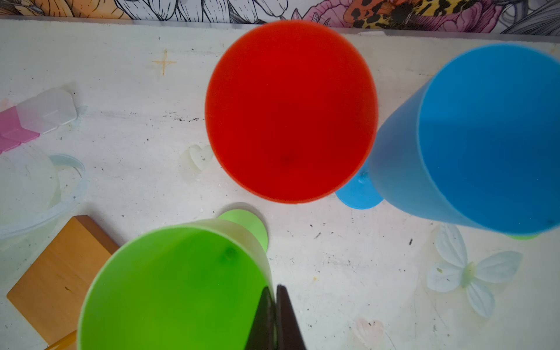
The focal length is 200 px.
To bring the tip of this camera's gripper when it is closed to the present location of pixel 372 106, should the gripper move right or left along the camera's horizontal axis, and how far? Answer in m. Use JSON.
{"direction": "right", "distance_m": 0.044}

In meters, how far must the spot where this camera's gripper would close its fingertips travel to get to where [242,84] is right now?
0.104

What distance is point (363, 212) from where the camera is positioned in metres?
0.247

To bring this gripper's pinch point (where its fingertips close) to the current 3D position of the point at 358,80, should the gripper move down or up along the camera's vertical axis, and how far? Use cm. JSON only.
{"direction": "up", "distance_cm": 9.6}

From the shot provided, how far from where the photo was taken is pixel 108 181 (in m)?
0.261

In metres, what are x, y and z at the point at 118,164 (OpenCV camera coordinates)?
(-0.209, -0.024, 0.262)

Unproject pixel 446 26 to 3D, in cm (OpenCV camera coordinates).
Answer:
(24.0, -20.5, 27.5)

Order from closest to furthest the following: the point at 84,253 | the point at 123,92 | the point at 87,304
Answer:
the point at 87,304 < the point at 84,253 < the point at 123,92

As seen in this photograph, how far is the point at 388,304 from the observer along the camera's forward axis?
24.0 centimetres

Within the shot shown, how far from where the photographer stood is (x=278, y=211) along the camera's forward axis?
251 millimetres

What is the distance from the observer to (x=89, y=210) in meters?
0.259

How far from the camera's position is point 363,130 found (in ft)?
0.307

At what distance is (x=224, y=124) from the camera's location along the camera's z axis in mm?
104

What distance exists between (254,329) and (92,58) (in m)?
0.383

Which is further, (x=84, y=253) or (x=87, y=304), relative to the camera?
(x=84, y=253)

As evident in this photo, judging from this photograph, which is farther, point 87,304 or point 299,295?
point 299,295

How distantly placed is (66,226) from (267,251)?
9.71 inches

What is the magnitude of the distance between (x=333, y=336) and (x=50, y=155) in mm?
431

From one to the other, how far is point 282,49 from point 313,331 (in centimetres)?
27.6

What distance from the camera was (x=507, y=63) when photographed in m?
0.096

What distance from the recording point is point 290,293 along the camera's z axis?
24.4 centimetres

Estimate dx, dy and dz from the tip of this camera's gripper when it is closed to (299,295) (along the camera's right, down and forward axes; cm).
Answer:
(3.1, 7.9, 14.8)

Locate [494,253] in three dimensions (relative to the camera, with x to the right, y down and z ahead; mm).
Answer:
(269, 80, 240)

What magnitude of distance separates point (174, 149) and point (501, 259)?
431 millimetres

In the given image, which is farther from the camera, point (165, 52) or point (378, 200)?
point (165, 52)

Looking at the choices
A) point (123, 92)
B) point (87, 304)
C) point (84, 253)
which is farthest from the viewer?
point (123, 92)

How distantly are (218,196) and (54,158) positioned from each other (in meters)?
0.231
